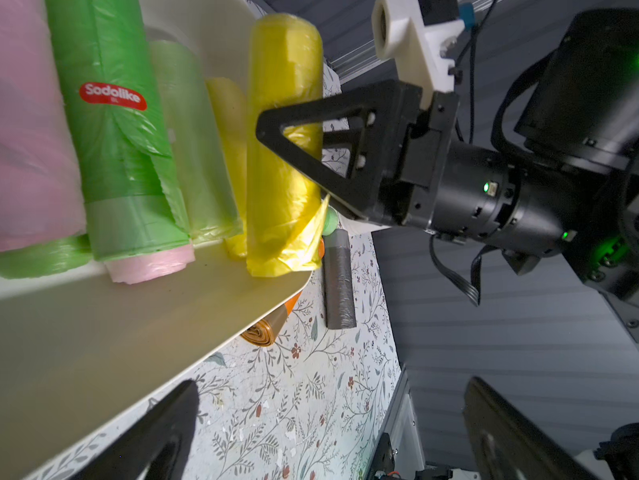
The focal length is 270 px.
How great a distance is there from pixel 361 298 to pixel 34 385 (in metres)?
0.463

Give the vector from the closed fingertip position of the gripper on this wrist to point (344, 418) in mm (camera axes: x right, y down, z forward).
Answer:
(36, 208, 319)

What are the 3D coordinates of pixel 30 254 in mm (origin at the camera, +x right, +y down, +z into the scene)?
(-129, 6, 125)

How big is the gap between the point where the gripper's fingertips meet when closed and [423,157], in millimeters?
101

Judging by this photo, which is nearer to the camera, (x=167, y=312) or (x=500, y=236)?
(x=500, y=236)

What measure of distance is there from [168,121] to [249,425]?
0.261 m

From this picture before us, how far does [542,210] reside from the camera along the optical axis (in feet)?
0.472

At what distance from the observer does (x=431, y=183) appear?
0.124 metres

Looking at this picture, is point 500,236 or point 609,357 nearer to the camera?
point 500,236

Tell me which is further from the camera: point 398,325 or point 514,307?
point 398,325

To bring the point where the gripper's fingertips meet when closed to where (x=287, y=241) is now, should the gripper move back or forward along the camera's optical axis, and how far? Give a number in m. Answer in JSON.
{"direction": "forward", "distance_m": 0.062}

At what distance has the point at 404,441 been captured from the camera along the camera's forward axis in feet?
2.011

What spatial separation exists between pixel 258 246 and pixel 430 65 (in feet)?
0.453

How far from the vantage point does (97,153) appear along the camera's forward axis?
126 millimetres

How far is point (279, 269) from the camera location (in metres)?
0.162

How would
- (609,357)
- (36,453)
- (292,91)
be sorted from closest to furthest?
1. (36,453)
2. (292,91)
3. (609,357)

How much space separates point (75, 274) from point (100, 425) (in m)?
0.100

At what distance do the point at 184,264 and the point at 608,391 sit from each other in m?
0.786

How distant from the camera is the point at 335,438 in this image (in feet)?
1.264

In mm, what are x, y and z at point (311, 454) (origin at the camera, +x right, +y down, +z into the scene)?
(-9, 250, 336)

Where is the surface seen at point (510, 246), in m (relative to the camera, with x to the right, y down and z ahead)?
(0.117, 0.004, 0.160)

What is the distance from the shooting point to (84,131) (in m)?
0.125

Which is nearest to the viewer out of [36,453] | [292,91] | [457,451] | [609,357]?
[36,453]

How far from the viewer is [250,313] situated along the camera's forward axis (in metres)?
0.204

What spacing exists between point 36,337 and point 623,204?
31.7 cm

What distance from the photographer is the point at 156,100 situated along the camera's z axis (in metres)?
0.150

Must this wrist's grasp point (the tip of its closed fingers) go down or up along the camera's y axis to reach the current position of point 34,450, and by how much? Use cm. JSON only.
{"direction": "down", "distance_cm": 2.2}
